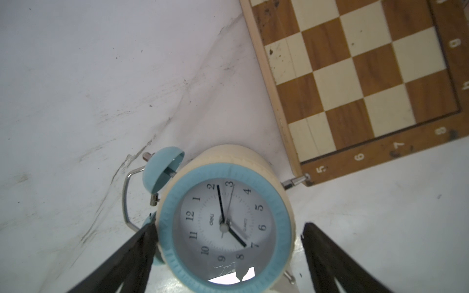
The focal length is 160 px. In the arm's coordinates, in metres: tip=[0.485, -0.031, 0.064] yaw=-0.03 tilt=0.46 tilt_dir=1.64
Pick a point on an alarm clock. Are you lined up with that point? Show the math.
Alarm clock: at (226, 222)
Where the gripper would land: (230, 228)
Offset right in the picture ~ -0.002 m
Offset up in the picture ~ 0.003 m
Picture right, in the arm's axes = (cos(yaw), sin(yaw)) = (cos(-0.03), sin(-0.03)) = (1.000, -0.030)
Picture up, in the arm's axes = (-sin(yaw), cos(yaw)) = (0.030, 1.000)
Move = offset right * picture right + offset up * picture up = -0.002 * (1.000, -0.030) + 0.003 * (0.030, 1.000) = (-0.002, 0.003) m
New position = tip + move = (0.485, -0.031) + (-0.002, 0.003) = (0.483, -0.028) m
Length of the move = sqrt((-0.002)**2 + 0.003**2) = 0.004 m
Lined up (within 0.02 m)? 0.004 < 0.02, so yes
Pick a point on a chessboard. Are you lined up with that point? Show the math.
Chessboard: at (356, 76)
Where the gripper would land: (230, 228)
Offset right in the picture ~ 0.085 m
Offset up in the picture ~ 0.092 m
Picture right, in the arm's axes = (cos(yaw), sin(yaw)) = (cos(-0.03), sin(-0.03)) = (1.000, -0.030)
Picture up, in the arm's axes = (-sin(yaw), cos(yaw)) = (0.030, 1.000)
Move = offset right * picture right + offset up * picture up = 0.085 * (1.000, -0.030) + 0.092 * (0.030, 1.000) = (0.088, 0.089) m
New position = tip + move = (0.485, -0.031) + (0.088, 0.089) = (0.573, 0.058) m
Length of the move = sqrt(0.088**2 + 0.089**2) = 0.125 m
Lined up (within 0.02 m)? 0.125 >= 0.02, so no
